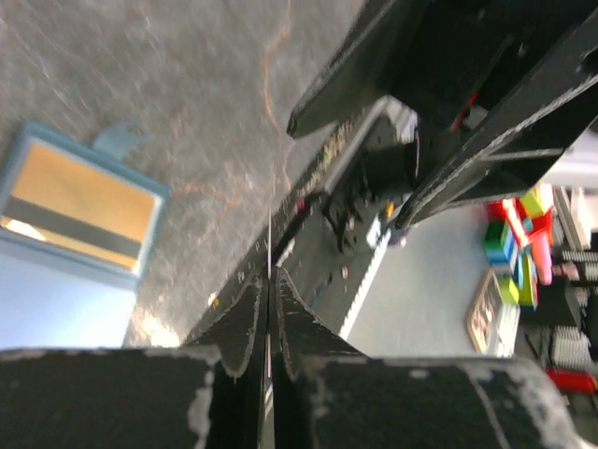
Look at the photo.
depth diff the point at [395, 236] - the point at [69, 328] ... 30 cm
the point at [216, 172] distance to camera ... 34 cm
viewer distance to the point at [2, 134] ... 23 cm
